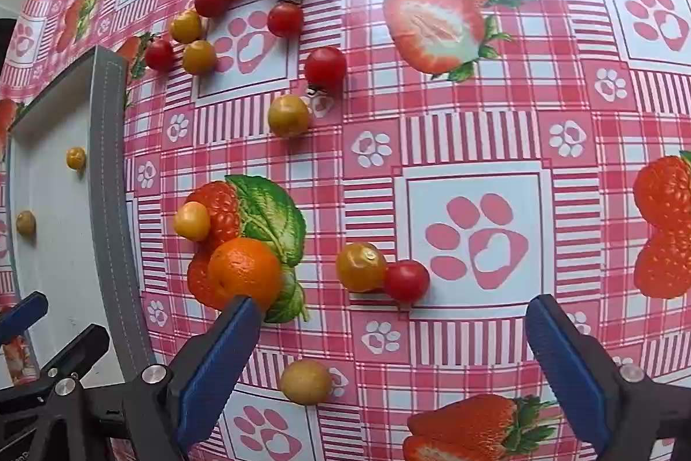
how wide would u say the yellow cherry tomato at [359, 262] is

0.023 m

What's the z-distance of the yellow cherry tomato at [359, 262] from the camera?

0.157 m

